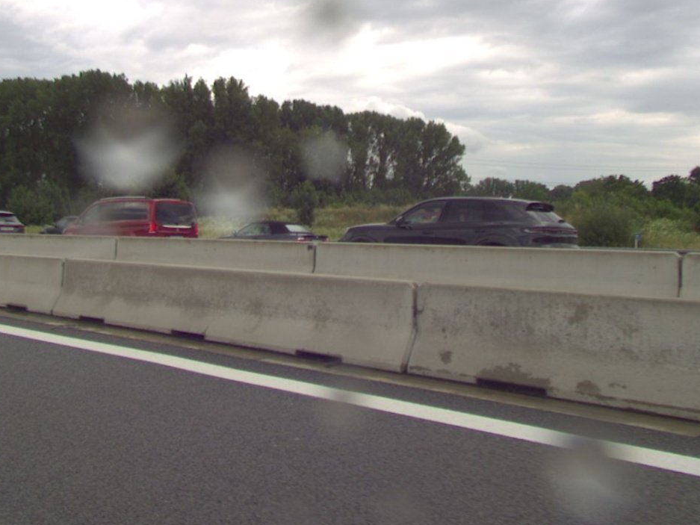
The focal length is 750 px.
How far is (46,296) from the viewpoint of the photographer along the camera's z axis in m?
10.7

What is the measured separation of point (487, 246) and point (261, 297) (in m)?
4.59

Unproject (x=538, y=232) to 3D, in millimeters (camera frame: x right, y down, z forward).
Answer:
(3151, -512, 12901)

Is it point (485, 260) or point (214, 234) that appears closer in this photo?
point (485, 260)

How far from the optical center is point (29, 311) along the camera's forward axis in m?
10.8

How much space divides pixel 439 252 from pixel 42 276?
240 inches

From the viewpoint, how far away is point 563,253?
10733 millimetres

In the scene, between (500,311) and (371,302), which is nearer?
(500,311)

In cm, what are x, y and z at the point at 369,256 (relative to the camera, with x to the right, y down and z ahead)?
(31, -12, 1269)

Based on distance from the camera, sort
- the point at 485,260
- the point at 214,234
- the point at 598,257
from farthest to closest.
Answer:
1. the point at 214,234
2. the point at 485,260
3. the point at 598,257

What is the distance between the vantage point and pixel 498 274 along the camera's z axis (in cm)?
1128

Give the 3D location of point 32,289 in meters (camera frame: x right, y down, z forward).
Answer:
(-4.82, 0.40, 11.02)

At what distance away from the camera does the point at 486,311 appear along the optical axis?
6499mm

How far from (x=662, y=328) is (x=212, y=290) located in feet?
15.8

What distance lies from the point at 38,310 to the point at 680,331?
8554mm

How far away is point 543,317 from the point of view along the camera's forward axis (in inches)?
245

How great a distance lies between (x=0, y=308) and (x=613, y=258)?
29.7 feet

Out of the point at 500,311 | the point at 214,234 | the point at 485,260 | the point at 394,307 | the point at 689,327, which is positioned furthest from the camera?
the point at 214,234

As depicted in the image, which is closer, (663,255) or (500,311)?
(500,311)

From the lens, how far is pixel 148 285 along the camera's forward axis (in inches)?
369

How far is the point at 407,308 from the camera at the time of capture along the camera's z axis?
275 inches

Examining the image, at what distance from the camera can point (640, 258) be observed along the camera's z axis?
398 inches

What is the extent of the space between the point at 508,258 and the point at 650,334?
18.0ft
